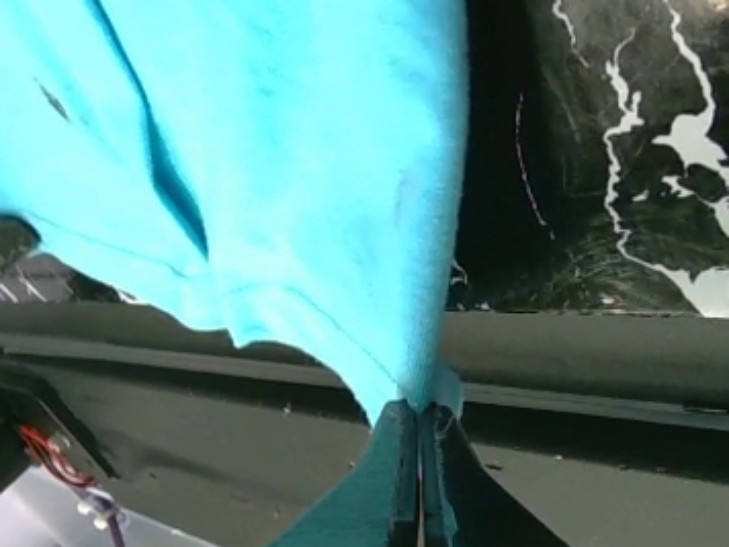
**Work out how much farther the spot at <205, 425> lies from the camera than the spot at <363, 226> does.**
17.0 cm.

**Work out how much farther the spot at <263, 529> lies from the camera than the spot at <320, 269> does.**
19.2 cm.

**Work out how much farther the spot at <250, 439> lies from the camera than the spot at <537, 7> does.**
18.6 cm.

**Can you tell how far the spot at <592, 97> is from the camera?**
12.4 cm.

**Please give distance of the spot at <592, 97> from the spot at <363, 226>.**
5.3 cm.

